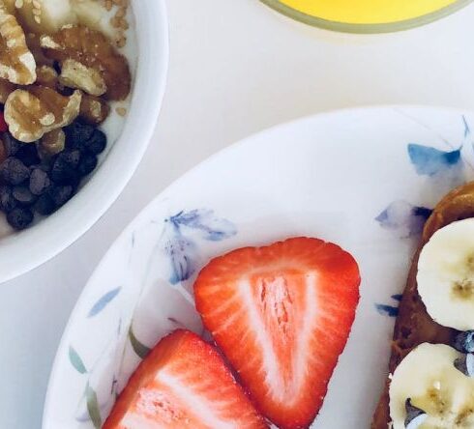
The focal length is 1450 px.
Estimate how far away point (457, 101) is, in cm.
36.2
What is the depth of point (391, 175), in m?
0.356
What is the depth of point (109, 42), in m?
0.341
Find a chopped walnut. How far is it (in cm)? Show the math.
Position in the image: (91, 56)
Edge pixels: (44, 35), (131, 83)
Size in the image = sqrt((131 - 44)^2 + (83 - 35)^2) = 99 px
Physical size ≈ 2.3 cm
Distance = focal length * physical size / size in the image = 1450 * 2.3 / 99 = 33.7 cm
